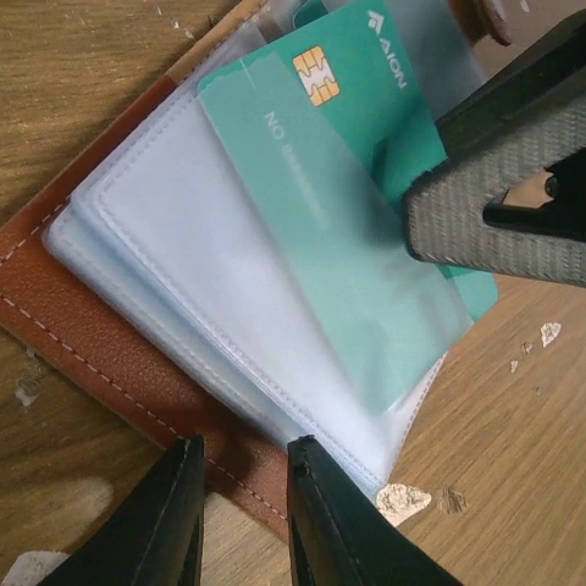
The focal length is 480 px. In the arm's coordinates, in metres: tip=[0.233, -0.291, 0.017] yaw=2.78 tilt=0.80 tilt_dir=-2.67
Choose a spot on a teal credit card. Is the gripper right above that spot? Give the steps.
Teal credit card: pixel (341, 220)
Where the gripper would land: (224, 463)
Error right in the picture ≈ 0.022 m
Error up in the picture ≈ 0.052 m
Picture right, in the arm's axes = (cos(yaw), sin(yaw)) = (cos(2.78), sin(2.78)) = (-0.935, 0.354)
Picture up, in the arm's axes = (-sin(yaw), cos(yaw)) = (-0.354, -0.935)
Move = error right × picture right + error up × picture up = 0.022 × (-0.935, 0.354) + 0.052 × (-0.354, -0.935) = (-0.039, -0.041) m
New position = tip + move = (0.233, -0.291) + (-0.039, -0.041) = (0.194, -0.332) m
Length of the move = √((-0.039)² + (-0.041)²) = 0.057 m
Lined up (within 0.02 m)? 0.057 ≥ 0.02, so no
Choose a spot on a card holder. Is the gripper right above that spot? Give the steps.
Card holder: pixel (86, 331)
Where the gripper would land: (224, 463)
Error right in the picture ≈ -0.030 m
Error up in the picture ≈ 0.027 m
Picture right, in the arm's axes = (cos(yaw), sin(yaw)) = (cos(2.78), sin(2.78)) = (-0.935, 0.354)
Picture up, in the arm's axes = (-sin(yaw), cos(yaw)) = (-0.354, -0.935)
Move = error right × picture right + error up × picture up = -0.030 × (-0.935, 0.354) + 0.027 × (-0.354, -0.935) = (0.018, -0.036) m
New position = tip + move = (0.233, -0.291) + (0.018, -0.036) = (0.251, -0.327) m
Length of the move = √(0.018² + (-0.036)²) = 0.040 m
Lined up (within 0.02 m)? 0.040 ≥ 0.02, so no
